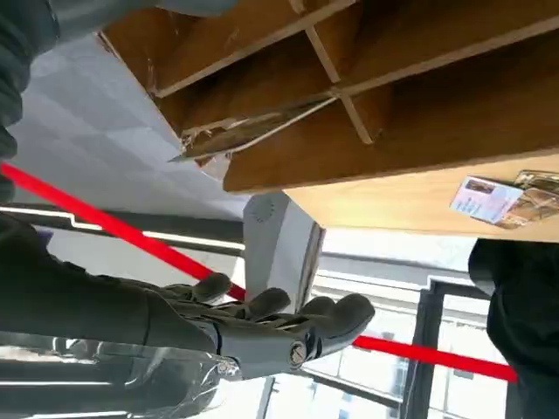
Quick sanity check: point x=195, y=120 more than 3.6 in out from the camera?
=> Yes
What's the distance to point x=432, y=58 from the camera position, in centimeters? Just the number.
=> 11.4
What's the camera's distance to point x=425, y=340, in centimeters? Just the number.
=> 327.2
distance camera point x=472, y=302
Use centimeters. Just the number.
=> 332.0
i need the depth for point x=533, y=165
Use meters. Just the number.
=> 0.349
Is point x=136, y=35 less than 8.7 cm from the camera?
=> No
